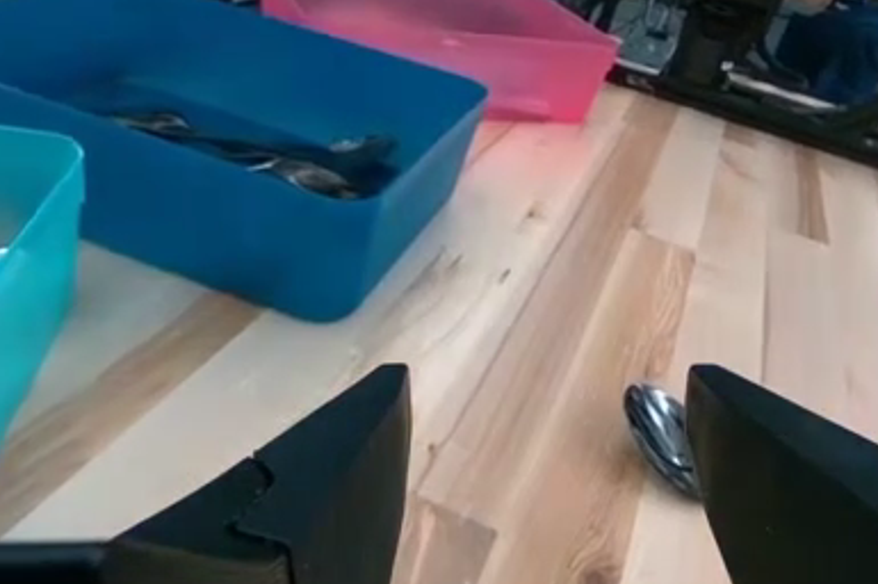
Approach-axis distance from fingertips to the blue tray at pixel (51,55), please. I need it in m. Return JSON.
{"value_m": 0.355}
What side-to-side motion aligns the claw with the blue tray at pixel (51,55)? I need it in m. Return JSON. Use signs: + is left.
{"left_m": 0.267}
